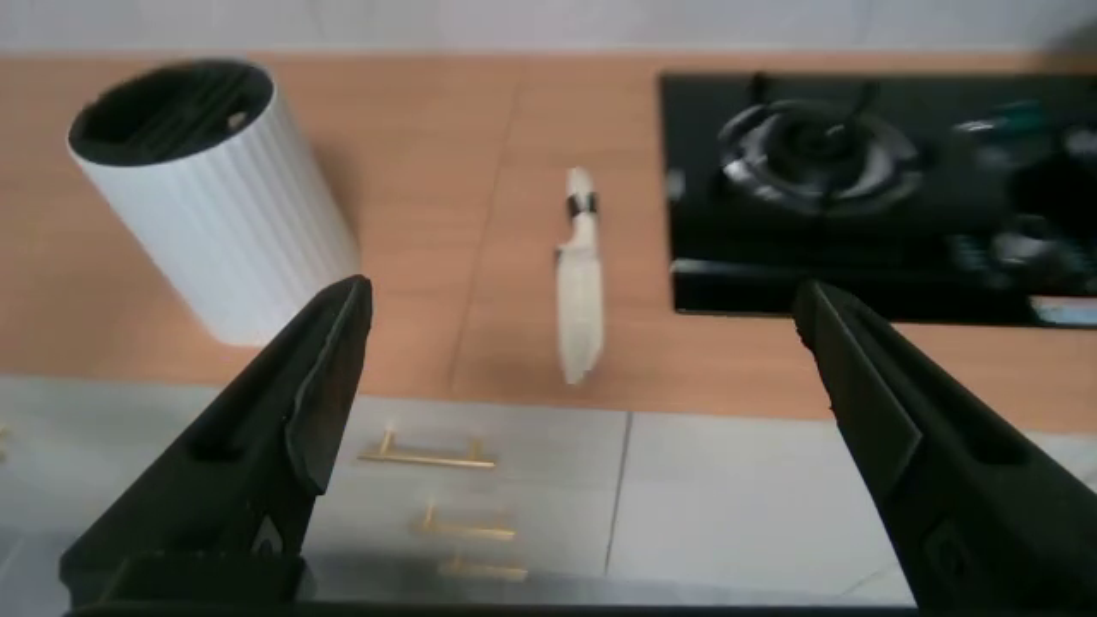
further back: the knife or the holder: The knife.
